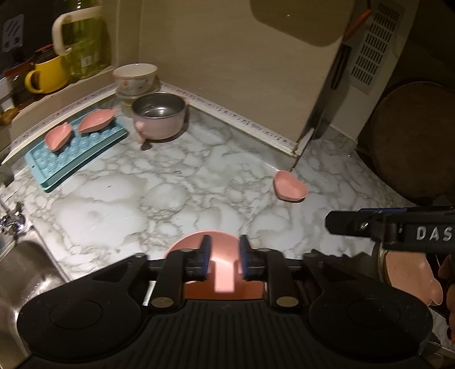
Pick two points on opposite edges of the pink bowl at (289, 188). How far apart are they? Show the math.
True size ≈ 7.5 cm
Opposite edges: (274, 176), (303, 199)
Size in the image = √((303 - 274)² + (199 - 176)²) = 37 px
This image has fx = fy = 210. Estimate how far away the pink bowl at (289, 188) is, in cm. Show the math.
Depth = focal length × true size / size in the image = 210 × 7.5 / 37 = 42.6 cm
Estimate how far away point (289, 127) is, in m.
0.405
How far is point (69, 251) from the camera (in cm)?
26.1
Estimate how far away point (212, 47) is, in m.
0.373
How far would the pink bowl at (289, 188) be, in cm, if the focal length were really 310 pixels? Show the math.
Depth = focal length × true size / size in the image = 310 × 7.5 / 37 = 62.8 cm
